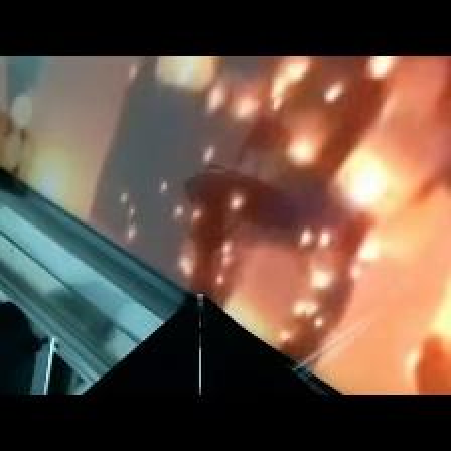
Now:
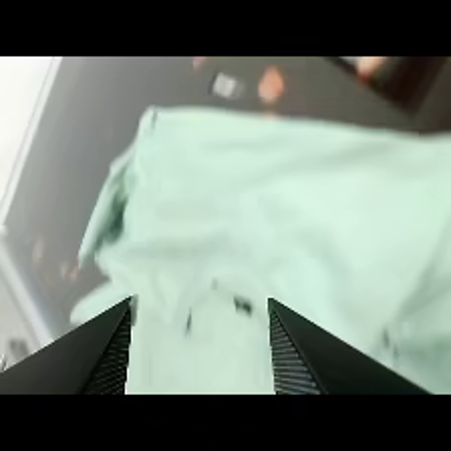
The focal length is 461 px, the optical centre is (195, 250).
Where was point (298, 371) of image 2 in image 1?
on the gripper
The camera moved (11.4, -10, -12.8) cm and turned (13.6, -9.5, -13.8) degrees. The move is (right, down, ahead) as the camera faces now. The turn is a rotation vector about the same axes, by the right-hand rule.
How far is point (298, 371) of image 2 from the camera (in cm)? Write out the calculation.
Match in image 1: it moves with the camera, so can't triangulate
Depth by eye ≈ 15.2 cm
